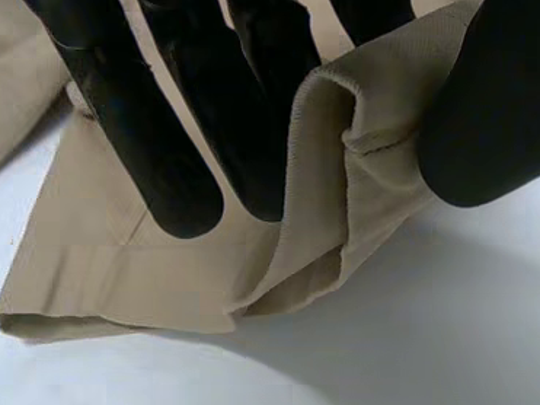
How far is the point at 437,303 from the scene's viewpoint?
0.187 metres

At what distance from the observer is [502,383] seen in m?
0.168

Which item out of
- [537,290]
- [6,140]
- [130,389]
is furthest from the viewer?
[6,140]

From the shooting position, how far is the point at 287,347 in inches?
8.11

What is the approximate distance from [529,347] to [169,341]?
0.139 metres

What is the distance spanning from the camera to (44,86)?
14.80 inches

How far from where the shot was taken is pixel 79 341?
0.858ft

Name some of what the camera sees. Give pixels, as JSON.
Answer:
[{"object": "tan cloth", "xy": [352, 142]}]

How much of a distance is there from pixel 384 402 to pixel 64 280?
0.169 meters

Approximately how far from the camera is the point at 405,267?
19.8 centimetres

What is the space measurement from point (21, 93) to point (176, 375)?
0.242 meters

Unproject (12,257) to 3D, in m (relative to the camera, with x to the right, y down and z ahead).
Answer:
(-0.134, 0.029, 0.315)

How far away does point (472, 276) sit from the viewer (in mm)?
187

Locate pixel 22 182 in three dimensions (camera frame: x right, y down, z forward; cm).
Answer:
(-14.1, -1.1, 34.9)

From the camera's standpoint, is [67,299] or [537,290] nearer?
[537,290]

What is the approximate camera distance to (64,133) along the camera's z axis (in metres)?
0.346

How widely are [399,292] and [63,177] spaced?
20.6cm

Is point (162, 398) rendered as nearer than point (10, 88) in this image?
Yes
